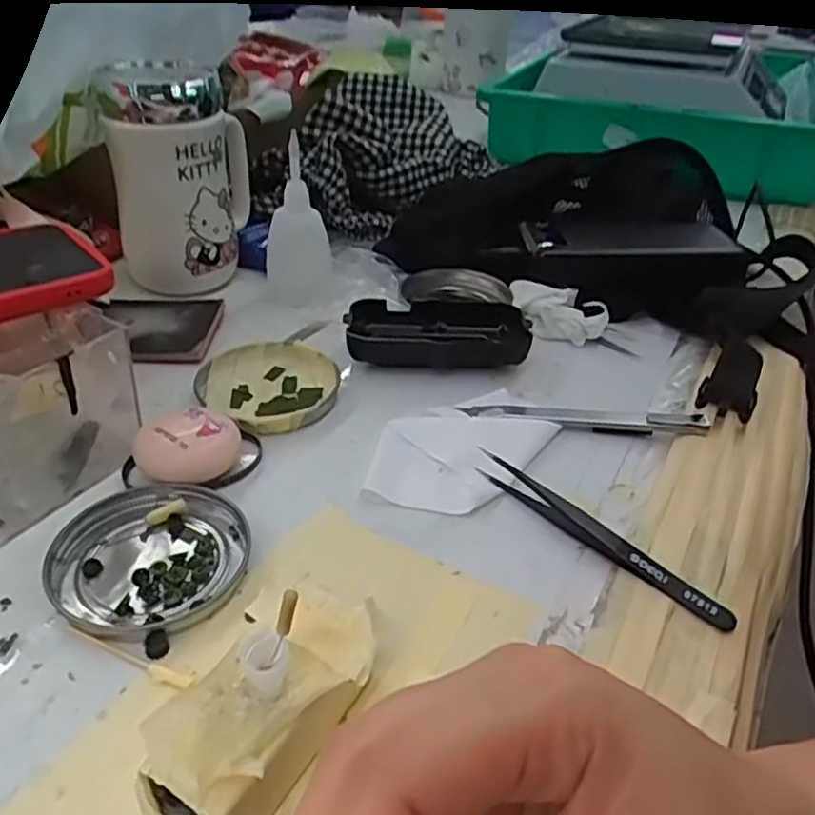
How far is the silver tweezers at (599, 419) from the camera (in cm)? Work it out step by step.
Edge pixels: (466, 414), (711, 425)
Actual size parallel to the image plane: about 13.4 cm
Size in the image = sqrt((711 - 466)^2 + (425 - 414)^2) = 245 px
Focal length: about 710 px
Depth = focal length * actual size / size in the image = 710 * 13.4 / 245 = 38.8 cm
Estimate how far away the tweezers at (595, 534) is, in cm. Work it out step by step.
Edge pixels: (483, 452), (736, 622)
Actual size parallel to the image plane: about 13.6 cm
Size in the image = sqrt((736 - 483)^2 + (622 - 452)^2) = 305 px
Depth = focal length * actual size / size in the image = 710 * 13.6 / 305 = 31.7 cm
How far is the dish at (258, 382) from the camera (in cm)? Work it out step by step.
Edge pixels: (193, 390), (341, 380)
Actual size parallel to the image plane: about 8.3 cm
Size in the image = sqrt((341 - 193)^2 + (390 - 380)^2) = 148 px
Depth = focal length * actual size / size in the image = 710 * 8.3 / 148 = 39.8 cm
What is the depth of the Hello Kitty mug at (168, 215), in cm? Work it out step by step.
Edge pixels: (176, 123), (176, 297)
Actual size parallel to the image plane: about 12.0 cm
Size in the image = 297 - 123 = 174 px
Depth = focal length * actual size / size in the image = 710 * 12.0 / 174 = 49.0 cm
